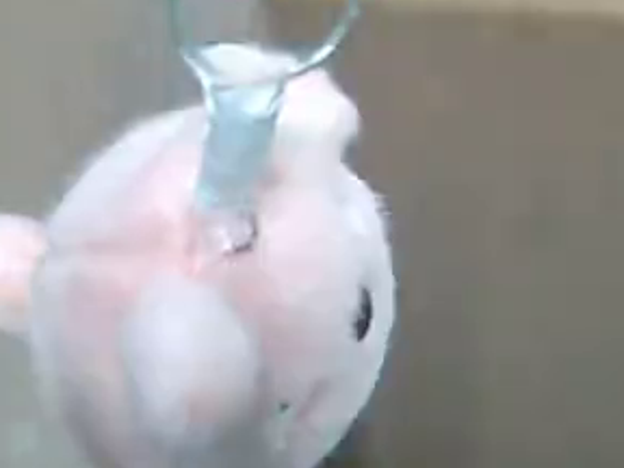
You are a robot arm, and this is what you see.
please estimate depth for the spot at pixel (527, 371)
Use centimetres. No need to be exact. Just the number. 39
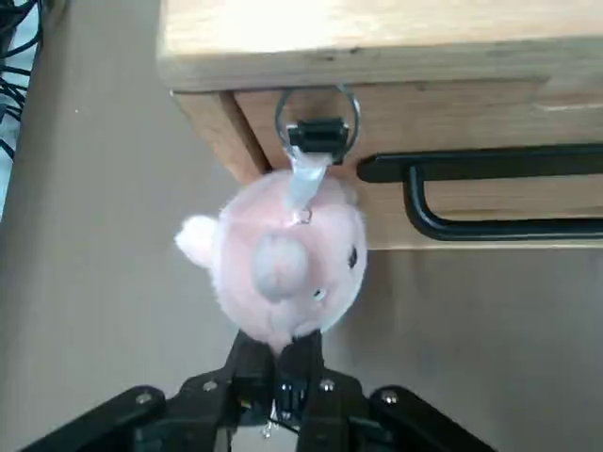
please estimate depth for the spot at pixel (515, 285)
Use centimetres. No need to be exact. Just the number. 38
